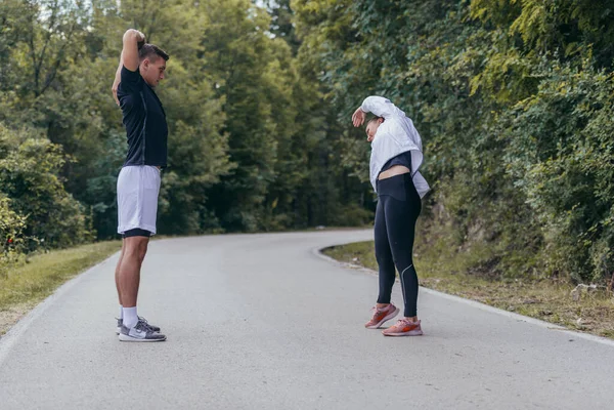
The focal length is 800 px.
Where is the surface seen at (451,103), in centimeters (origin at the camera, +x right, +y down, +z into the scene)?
(251, -176, 1386)

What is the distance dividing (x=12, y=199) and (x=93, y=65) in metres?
12.5

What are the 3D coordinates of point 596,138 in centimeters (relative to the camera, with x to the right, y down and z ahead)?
(326, -74, 902)

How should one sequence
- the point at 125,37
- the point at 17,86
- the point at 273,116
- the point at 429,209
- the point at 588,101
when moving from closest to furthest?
the point at 125,37 → the point at 588,101 → the point at 429,209 → the point at 17,86 → the point at 273,116

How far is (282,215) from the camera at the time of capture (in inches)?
1961

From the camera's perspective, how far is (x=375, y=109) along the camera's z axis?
6.78 meters

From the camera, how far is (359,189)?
61719 millimetres

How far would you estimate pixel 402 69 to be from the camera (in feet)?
52.8

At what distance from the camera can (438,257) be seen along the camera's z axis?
16406 mm

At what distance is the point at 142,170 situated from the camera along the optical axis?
623cm

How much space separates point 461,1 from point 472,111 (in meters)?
1.89

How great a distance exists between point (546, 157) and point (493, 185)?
400 centimetres

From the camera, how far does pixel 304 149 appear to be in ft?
173

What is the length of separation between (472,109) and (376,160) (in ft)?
24.9

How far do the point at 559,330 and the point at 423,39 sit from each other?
8.96 meters

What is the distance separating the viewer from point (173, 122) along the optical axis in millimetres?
34625

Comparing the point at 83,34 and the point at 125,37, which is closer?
the point at 125,37

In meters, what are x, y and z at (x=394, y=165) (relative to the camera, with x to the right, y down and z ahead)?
(0.71, -0.32, 6.50)

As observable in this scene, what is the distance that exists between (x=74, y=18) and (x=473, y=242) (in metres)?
16.6

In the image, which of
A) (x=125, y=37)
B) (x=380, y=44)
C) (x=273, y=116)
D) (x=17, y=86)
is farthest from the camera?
(x=273, y=116)

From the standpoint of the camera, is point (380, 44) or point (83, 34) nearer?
point (380, 44)

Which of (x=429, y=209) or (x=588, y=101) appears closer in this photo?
(x=588, y=101)

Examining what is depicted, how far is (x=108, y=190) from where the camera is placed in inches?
1185
